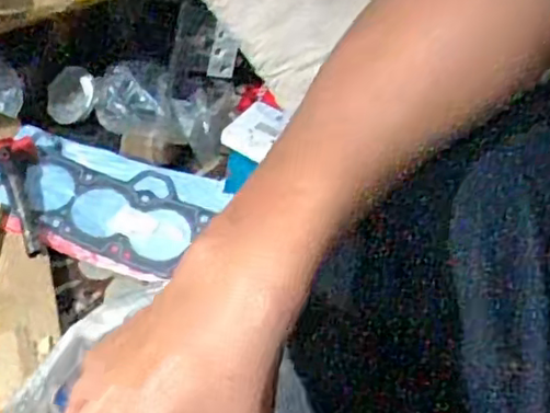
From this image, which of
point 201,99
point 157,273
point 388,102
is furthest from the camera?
point 201,99

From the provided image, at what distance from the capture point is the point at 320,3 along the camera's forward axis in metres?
0.789

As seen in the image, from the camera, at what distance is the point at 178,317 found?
27.9cm

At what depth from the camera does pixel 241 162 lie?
35.81 inches

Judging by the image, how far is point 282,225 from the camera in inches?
11.20

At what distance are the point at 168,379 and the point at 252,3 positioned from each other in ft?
1.902

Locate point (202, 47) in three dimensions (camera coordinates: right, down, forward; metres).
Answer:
(-0.096, -0.207, 0.897)

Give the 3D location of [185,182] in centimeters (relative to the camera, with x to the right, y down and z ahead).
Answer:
(-11.6, -3.1, 88.7)

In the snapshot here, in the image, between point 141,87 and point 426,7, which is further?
point 141,87

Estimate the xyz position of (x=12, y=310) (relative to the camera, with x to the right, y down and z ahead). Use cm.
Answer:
(-29.1, 11.7, 73.5)

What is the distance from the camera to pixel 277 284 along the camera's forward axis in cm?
27.6

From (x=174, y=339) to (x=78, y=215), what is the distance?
1.946 ft

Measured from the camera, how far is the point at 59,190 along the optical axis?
0.843 metres

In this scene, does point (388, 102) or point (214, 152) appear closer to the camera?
point (388, 102)

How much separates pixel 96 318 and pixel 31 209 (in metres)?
0.482

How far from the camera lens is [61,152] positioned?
88.3cm

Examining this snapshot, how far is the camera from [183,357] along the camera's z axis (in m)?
0.273

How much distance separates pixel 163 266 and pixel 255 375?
1.800 feet

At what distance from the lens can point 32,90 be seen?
0.905 m

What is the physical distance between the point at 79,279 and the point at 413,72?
55.5 cm

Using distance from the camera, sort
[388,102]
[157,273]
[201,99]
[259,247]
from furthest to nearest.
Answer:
[201,99] → [157,273] → [388,102] → [259,247]

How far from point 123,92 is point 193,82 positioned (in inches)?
3.78
